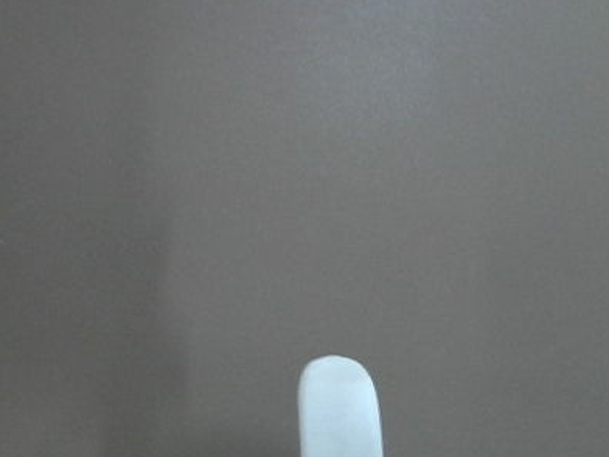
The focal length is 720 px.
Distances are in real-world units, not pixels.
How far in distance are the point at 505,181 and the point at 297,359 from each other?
0.362 ft

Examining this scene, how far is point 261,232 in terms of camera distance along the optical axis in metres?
0.25

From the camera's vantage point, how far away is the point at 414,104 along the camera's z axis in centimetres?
28.0

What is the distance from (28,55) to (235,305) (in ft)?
0.36

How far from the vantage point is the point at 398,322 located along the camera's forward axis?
263 millimetres

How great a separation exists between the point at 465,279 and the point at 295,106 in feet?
0.30

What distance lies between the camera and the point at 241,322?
246mm

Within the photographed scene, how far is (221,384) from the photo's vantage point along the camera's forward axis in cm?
24.1

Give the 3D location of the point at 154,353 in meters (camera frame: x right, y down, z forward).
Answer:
(-0.049, 0.041, 0.236)

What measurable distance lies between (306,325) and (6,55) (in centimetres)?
13.6

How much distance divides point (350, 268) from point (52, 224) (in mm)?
103

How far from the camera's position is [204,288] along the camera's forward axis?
245 mm

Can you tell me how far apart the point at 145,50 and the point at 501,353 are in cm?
17.1

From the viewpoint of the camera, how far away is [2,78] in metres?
0.24

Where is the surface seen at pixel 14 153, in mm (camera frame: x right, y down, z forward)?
(-94, -25, 234)

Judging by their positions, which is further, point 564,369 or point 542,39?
point 542,39

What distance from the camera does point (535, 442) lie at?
0.27m

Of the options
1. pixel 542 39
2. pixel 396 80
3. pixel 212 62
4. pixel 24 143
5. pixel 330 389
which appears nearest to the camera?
pixel 330 389

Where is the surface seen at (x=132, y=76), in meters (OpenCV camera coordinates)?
(-0.059, -0.052, 0.250)

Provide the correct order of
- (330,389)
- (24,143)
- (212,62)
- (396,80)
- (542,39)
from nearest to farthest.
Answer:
(330,389)
(24,143)
(212,62)
(396,80)
(542,39)

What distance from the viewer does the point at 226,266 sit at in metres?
0.25

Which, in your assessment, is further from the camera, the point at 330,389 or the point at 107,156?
the point at 107,156

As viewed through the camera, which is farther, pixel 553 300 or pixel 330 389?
pixel 553 300
